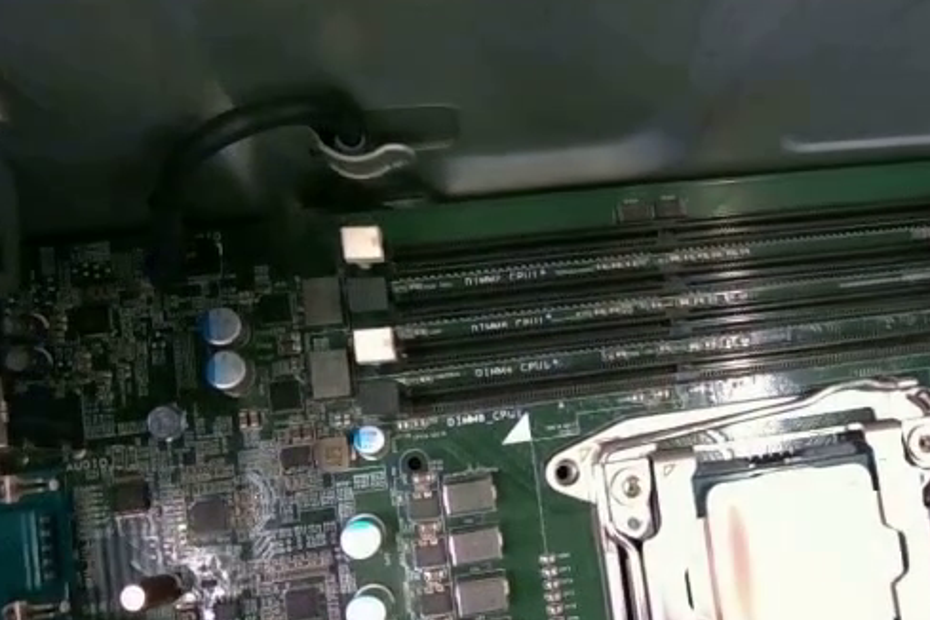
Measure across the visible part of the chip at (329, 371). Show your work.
Actual span ≈ 1.0 cm
Endpoints: (327, 350), (332, 399)
Span in the image = √((332 - 327)² + (399 - 350)²) = 49 px
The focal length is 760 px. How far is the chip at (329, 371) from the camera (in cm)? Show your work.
Depth = focal length × actual span / span in the image = 760 × 1.0 / 49 = 15.5 cm
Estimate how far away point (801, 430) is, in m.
0.169
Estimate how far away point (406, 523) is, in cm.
16.0
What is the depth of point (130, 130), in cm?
12.3
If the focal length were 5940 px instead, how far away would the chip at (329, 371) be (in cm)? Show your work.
Depth = focal length × actual span / span in the image = 5940 × 1.0 / 49 = 121.2 cm
